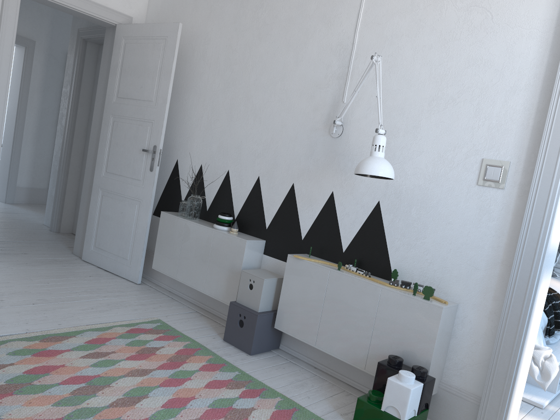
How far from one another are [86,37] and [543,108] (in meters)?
4.44

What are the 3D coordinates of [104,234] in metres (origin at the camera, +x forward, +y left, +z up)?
(4.13, 1.49, -0.17)

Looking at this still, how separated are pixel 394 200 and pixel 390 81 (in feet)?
2.17

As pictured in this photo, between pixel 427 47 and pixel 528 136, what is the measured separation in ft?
2.34

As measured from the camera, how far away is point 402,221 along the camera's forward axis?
2.58m

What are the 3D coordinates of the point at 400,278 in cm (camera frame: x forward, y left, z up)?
(257, -64, -34)

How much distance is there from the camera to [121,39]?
13.4ft

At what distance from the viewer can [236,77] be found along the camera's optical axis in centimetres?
351

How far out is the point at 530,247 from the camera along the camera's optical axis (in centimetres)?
212

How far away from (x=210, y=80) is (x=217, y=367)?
7.09 ft

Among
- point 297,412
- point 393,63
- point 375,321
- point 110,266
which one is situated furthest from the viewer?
point 110,266

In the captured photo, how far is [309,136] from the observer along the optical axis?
3031mm

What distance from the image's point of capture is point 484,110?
2.33 m

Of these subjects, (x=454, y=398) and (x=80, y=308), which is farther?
(x=80, y=308)

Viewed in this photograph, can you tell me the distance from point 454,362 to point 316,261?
89 centimetres

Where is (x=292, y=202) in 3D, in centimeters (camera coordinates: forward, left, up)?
(309, -8, 7)

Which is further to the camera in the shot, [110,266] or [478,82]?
[110,266]

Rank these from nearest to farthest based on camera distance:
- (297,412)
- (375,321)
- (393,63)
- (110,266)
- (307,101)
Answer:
(297,412)
(375,321)
(393,63)
(307,101)
(110,266)

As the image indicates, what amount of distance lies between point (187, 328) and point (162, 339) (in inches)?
11.9

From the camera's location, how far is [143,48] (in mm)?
3914

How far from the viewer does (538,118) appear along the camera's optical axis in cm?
217

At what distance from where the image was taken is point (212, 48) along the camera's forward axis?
3.71 m

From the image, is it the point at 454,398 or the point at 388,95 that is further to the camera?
the point at 388,95
